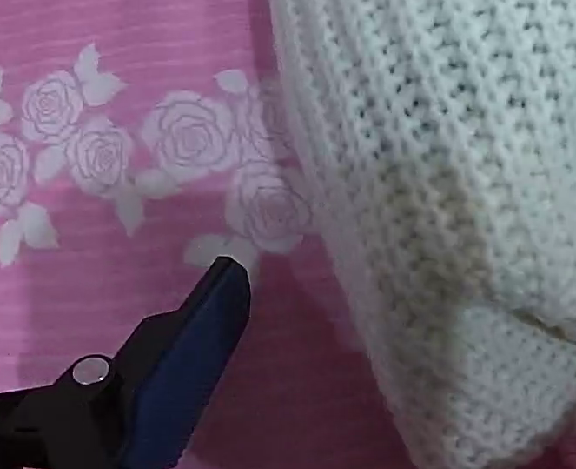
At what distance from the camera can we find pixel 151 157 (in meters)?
0.142

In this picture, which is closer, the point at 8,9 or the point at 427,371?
the point at 427,371

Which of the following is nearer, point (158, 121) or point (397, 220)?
point (397, 220)

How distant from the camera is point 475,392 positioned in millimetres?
98

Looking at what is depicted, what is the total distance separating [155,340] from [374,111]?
0.193 feet

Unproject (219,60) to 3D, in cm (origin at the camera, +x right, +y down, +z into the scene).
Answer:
(-2.2, -5.0, 15.1)

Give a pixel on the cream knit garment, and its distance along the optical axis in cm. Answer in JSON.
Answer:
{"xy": [519, 30], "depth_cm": 8.6}

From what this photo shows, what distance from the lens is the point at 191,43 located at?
0.500 ft

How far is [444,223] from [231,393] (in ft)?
0.222

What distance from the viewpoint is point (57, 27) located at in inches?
6.05

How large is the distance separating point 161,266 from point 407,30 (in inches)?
3.27

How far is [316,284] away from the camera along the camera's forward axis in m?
0.134

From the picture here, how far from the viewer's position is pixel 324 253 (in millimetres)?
136

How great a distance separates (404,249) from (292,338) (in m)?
0.044

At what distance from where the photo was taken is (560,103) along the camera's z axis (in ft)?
0.288

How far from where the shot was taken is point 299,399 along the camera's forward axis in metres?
0.125

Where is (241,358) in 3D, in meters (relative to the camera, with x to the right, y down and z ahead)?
(-0.012, 0.030, 0.128)

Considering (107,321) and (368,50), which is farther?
(107,321)
